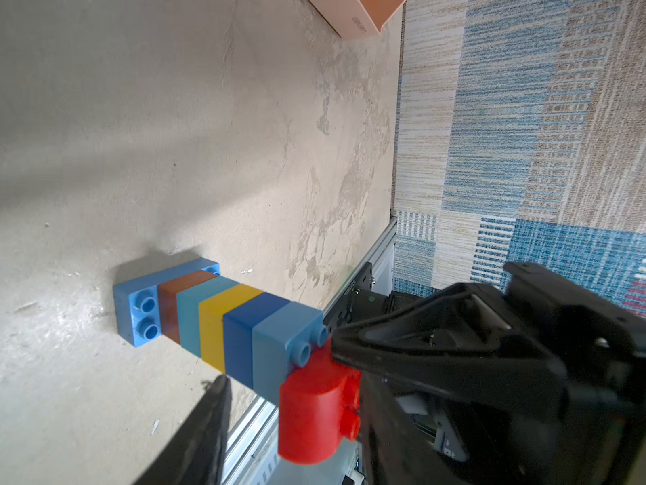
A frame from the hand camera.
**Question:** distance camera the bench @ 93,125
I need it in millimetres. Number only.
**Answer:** 125

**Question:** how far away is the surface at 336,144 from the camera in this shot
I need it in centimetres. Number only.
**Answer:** 36.1

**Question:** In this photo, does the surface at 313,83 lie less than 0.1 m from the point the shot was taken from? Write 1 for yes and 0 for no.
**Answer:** 0

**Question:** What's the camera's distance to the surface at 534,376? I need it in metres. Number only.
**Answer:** 0.103

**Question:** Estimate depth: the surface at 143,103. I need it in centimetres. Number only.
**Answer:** 14.4

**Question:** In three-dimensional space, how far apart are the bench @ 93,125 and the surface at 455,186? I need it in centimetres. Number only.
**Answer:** 65.1

